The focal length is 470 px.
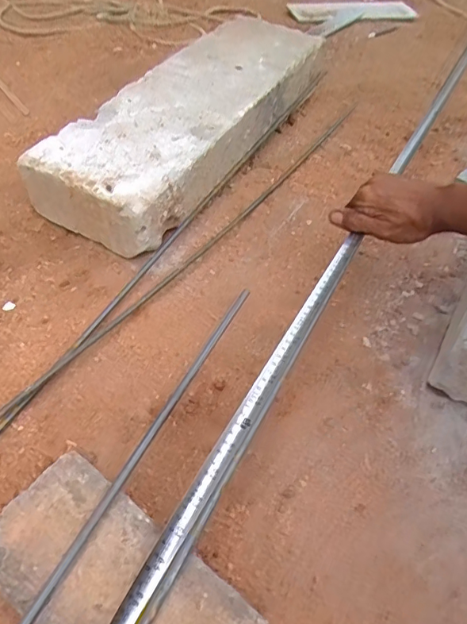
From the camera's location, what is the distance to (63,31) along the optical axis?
109.9cm

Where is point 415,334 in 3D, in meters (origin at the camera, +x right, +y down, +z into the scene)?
(0.234, 0.029, 0.610)

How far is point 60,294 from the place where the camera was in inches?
23.57

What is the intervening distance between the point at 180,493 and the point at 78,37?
1.055 metres

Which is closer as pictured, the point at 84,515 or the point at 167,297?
the point at 84,515

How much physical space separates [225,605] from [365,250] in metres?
0.498

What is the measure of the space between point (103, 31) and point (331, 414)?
1026 millimetres

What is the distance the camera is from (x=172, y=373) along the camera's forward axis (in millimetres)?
536

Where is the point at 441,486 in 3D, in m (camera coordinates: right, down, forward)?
(0.216, 0.181, 0.495)

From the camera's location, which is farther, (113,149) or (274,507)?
(113,149)

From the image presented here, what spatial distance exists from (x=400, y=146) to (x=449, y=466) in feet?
1.988

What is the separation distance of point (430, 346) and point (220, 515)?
0.333 meters

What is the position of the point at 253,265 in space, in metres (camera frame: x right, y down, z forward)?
(0.028, -0.066, 0.668)

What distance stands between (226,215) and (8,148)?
0.398 m

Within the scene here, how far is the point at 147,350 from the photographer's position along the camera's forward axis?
1.815 feet

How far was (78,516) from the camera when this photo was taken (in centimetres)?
37.0

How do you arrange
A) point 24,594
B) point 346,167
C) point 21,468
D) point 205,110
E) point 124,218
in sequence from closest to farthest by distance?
point 24,594 → point 21,468 → point 124,218 → point 205,110 → point 346,167

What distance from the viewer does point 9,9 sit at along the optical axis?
117.8 centimetres

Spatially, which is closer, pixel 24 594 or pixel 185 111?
pixel 24 594

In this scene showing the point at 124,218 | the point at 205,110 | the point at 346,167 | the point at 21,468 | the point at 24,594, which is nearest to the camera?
the point at 24,594

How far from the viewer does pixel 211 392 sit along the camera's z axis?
52.4 centimetres

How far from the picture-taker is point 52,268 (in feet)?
2.043

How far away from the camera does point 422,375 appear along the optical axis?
1.872 feet
